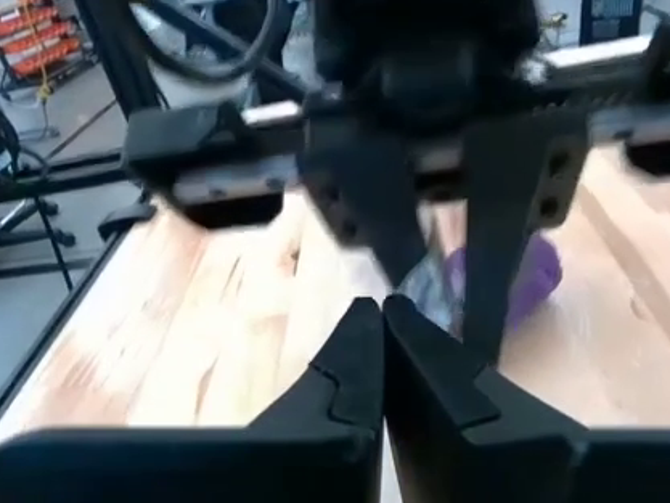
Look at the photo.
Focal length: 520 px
Q: Depth-wise, pixel (4, 98) or pixel (24, 341): which comes first?
A: pixel (24, 341)
Q: What is the depth value of pixel (629, 28)?
A: around 7.0 ft
Q: pixel (601, 135) or pixel (87, 116) nearer to camera
A: pixel (601, 135)
Q: Depth ordering question: pixel (662, 413) in front of pixel (323, 135) relative to the camera?
A: no
